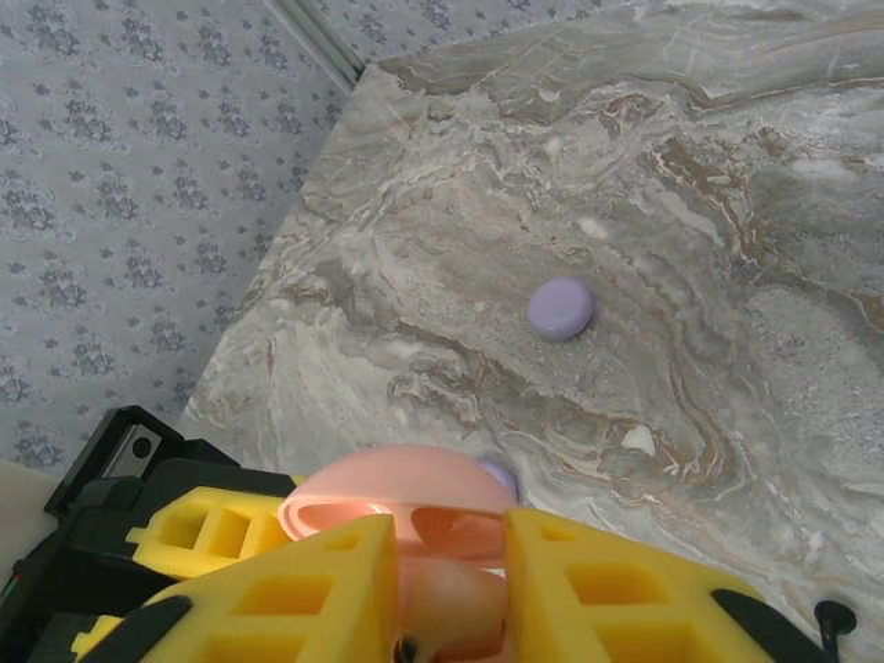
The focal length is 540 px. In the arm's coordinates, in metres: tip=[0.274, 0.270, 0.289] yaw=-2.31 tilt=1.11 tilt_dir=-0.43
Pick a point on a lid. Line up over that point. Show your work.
Lid: pixel (394, 497)
Going straight down, the gripper lands at: (450, 535)
Gap right in the picture: about -0.006 m
Gap up in the picture: about 0.005 m
Picture right, in the arm's axes = (cos(yaw), sin(yaw)) = (cos(-2.31), sin(-2.31)) = (-0.674, -0.739)
Picture up, in the arm's axes = (-sin(yaw), cos(yaw)) = (0.739, -0.674)
Move = gap right * picture right + gap up * picture up = -0.006 * (-0.674, -0.739) + 0.005 * (0.739, -0.674) = (0.008, 0.001) m
New position = tip + move = (0.274, 0.270) + (0.008, 0.001) = (0.282, 0.271) m
Distance to move = sqrt(0.008^2 + 0.001^2) = 0.008 m
Lined up already (within 0.02 m)? 0.008 < 0.02, so yes
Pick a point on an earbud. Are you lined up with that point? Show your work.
Earbud: pixel (449, 608)
Going straight down, the gripper lands at: (450, 535)
Gap right in the picture: about -0.003 m
Gap up in the picture: about -0.011 m
Picture right, in the arm's axes = (cos(yaw), sin(yaw)) = (cos(-2.31), sin(-2.31)) = (-0.674, -0.739)
Picture up, in the arm's axes = (-sin(yaw), cos(yaw)) = (0.739, -0.674)
Move = gap right * picture right + gap up * picture up = -0.003 * (-0.674, -0.739) + (-0.011) * (0.739, -0.674) = (-0.006, 0.010) m
New position = tip + move = (0.274, 0.270) + (-0.006, 0.010) = (0.268, 0.280) m
Distance to move = sqrt((-0.006)^2 + 0.010^2) = 0.012 m
Lined up (within 0.02 m)? 0.012 < 0.02, so yes
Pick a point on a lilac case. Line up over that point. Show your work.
Lilac case: pixel (561, 308)
Going straight down, the gripper lands at: (450, 535)
Gap right in the picture: about -0.051 m, ignoring height (the point only appears right of the landing spot because of the viewpoint)
Gap up in the picture: about 0.209 m
Picture right, in the arm's axes = (cos(yaw), sin(yaw)) = (cos(-2.31), sin(-2.31)) = (-0.674, -0.739)
Picture up, in the arm's axes = (-sin(yaw), cos(yaw)) = (0.739, -0.674)
Move = gap right * picture right + gap up * picture up = -0.051 * (-0.674, -0.739) + 0.209 * (0.739, -0.674) = (0.189, -0.103) m
New position = tip + move = (0.274, 0.270) + (0.189, -0.103) = (0.463, 0.167) m
Distance to move = sqrt(0.189^2 + (-0.103)^2) = 0.215 m
Lined up already (within 0.02 m)? 0.215 >= 0.02, so no
